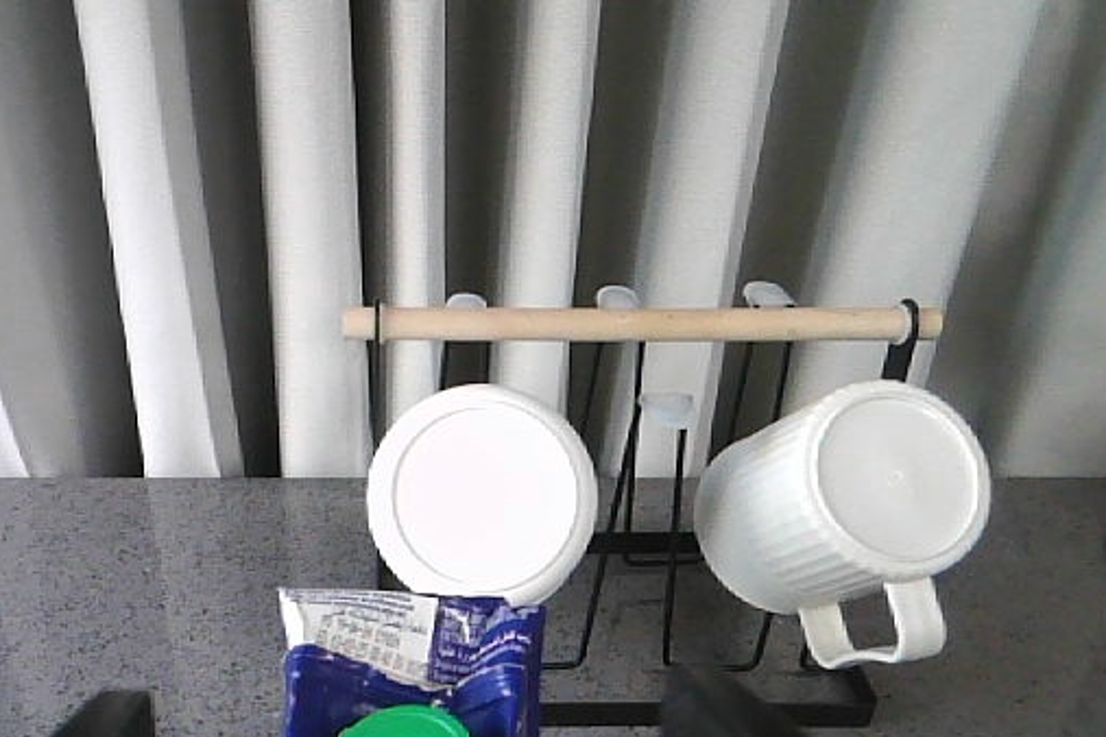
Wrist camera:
grip width for the cup at (854, 500)	11 centimetres
camera depth of the cup at (854, 500)	39 centimetres
